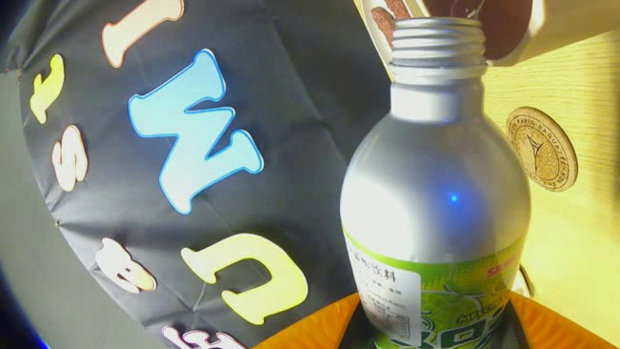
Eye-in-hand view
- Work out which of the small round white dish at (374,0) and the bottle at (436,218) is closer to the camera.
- The bottle
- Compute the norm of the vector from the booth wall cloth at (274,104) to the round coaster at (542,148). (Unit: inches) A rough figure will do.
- 22 inches
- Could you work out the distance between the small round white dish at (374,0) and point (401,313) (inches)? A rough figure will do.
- 18 inches
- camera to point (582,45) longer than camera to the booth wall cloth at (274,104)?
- Nope
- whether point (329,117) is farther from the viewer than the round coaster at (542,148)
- Yep
